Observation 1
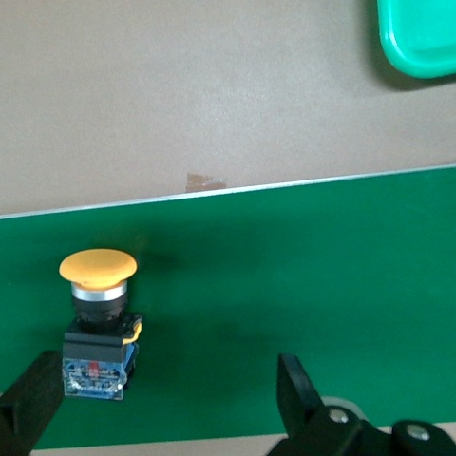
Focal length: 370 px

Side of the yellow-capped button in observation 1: left.
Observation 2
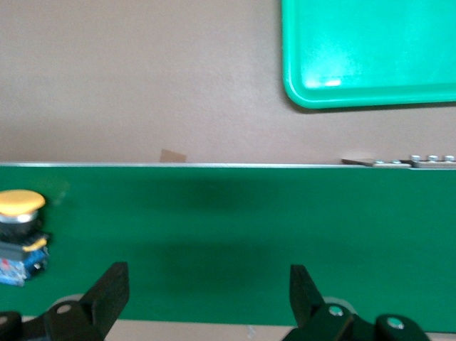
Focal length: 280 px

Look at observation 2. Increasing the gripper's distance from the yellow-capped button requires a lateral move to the right.
